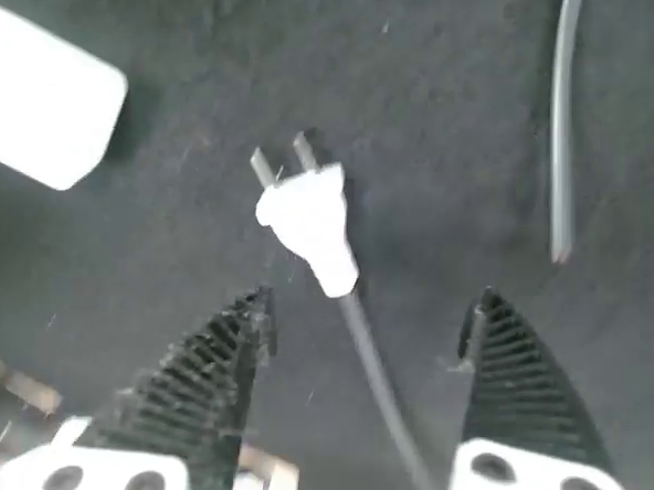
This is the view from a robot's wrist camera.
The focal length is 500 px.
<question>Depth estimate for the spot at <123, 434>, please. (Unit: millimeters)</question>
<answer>83 millimeters</answer>
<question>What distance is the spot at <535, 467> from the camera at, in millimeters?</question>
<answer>76 millimeters</answer>
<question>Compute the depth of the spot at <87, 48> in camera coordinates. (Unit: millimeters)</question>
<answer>127 millimeters</answer>
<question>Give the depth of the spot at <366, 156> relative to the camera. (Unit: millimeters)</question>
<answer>140 millimeters</answer>
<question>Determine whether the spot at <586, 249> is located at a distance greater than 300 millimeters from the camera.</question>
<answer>no</answer>
